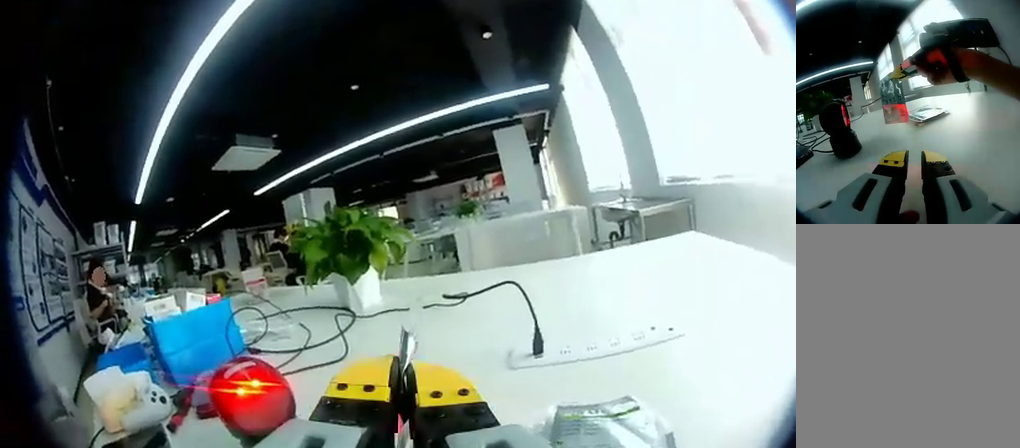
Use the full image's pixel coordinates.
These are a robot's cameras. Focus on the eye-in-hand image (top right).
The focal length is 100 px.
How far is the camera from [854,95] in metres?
4.588

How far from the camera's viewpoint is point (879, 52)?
3376mm

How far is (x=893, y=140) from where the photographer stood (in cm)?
25.6

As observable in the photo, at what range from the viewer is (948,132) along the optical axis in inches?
8.87

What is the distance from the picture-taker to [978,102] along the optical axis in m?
0.412

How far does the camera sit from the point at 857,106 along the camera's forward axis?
4677 millimetres

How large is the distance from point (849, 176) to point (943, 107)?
0.502m

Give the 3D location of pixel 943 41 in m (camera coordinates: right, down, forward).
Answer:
(0.069, -0.140, 0.150)

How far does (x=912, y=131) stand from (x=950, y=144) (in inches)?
5.35

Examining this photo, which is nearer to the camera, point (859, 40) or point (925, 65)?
point (925, 65)

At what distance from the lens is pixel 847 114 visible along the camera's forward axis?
0.230 m

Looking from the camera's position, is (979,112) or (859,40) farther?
(859,40)

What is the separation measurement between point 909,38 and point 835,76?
389.6cm

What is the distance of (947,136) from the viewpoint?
0.679ft

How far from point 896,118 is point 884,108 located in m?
0.048

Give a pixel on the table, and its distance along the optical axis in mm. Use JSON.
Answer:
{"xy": [978, 130], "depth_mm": 184}

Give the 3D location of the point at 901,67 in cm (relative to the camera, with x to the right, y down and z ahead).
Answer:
(-1.7, -11.3, 23.2)

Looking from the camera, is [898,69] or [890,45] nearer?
[898,69]
